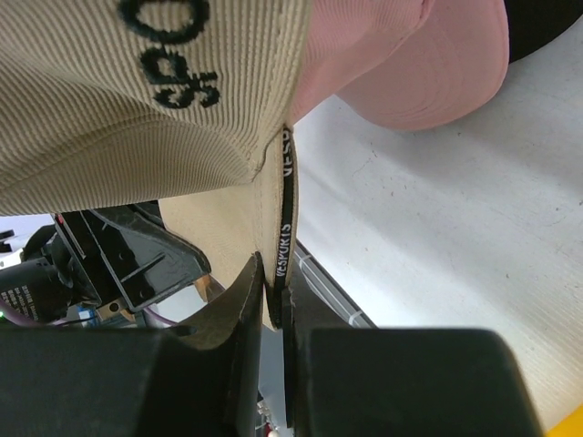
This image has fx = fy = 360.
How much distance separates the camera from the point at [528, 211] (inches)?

Around 7.1 in.

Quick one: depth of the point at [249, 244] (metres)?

About 0.163 m from the camera.

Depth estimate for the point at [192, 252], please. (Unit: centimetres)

I'd say 21.0 cm.

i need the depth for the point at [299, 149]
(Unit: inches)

14.3 in, roughly.

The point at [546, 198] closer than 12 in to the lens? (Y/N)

Y

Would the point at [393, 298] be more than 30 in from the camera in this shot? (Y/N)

N

